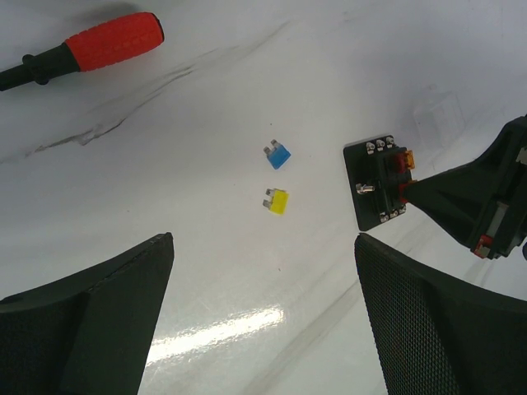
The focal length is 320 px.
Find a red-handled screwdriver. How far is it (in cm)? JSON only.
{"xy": [108, 42], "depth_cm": 18.8}
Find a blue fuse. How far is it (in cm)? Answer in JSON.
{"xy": [279, 155], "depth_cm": 27.0}
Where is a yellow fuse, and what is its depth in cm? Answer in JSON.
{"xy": [277, 202], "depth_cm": 26.9}
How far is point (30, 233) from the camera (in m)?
0.186
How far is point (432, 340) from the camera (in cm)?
7.8
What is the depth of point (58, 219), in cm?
19.3
